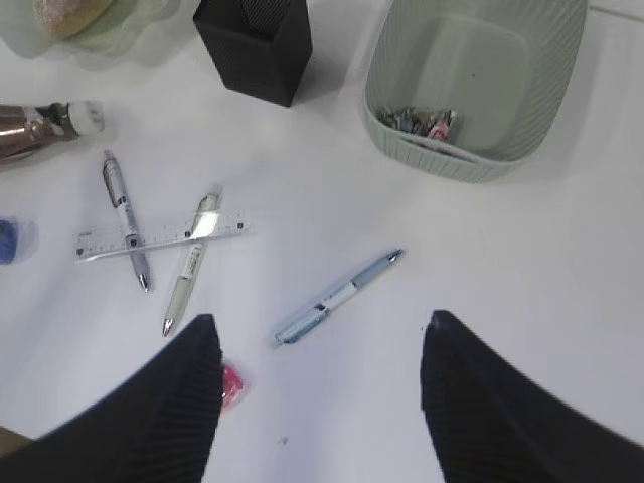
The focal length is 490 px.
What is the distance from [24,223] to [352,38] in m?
0.376

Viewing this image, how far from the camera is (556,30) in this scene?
46.0 centimetres

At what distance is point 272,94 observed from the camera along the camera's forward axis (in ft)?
1.590

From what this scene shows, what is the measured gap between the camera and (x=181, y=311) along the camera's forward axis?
0.451 meters

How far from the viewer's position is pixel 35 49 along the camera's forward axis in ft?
1.686

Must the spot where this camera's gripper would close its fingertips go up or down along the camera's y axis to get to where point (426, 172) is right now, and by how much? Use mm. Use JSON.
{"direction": "up", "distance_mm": 73}

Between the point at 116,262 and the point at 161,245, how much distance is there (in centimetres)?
4.8

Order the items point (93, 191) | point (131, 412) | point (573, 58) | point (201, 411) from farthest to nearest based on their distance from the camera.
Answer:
point (93, 191), point (573, 58), point (201, 411), point (131, 412)

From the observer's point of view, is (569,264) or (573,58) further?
(569,264)

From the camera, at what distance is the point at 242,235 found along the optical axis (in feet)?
1.534

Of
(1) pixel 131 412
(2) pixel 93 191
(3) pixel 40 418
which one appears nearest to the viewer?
(1) pixel 131 412

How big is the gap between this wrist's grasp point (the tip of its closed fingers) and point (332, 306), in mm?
318

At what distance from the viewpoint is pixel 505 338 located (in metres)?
0.428

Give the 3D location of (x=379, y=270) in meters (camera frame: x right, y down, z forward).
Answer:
(0.050, 0.043, 0.442)

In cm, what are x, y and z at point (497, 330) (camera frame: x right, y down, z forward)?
(15.1, 9.4, 43.1)

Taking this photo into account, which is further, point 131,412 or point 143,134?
point 143,134

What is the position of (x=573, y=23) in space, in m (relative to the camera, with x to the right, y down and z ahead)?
(0.215, -0.172, 0.430)

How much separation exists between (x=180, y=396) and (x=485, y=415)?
0.052 metres

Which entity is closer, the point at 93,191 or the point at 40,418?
the point at 40,418

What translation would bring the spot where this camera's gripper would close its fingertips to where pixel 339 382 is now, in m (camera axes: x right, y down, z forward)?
(0.015, 0.113, 0.307)

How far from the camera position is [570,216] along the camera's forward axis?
1.486 ft

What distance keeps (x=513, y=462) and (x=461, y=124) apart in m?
0.444

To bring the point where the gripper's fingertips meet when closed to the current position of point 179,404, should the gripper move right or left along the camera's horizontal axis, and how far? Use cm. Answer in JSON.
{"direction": "left", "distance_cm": 2.4}

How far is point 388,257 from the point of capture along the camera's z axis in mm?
445

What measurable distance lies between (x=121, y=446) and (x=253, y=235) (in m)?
0.401

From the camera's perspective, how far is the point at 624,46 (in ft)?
1.623

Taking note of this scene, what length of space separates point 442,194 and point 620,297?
0.574 ft
